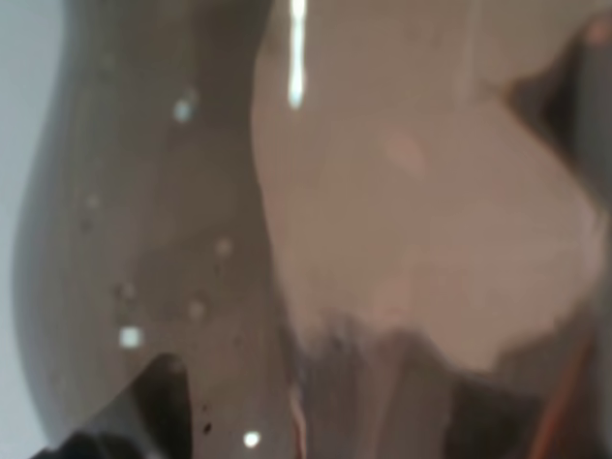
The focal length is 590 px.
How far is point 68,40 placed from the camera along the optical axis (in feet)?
1.015

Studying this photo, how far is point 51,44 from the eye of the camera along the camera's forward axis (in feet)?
1.012

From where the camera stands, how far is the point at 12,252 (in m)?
0.301

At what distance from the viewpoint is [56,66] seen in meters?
0.308
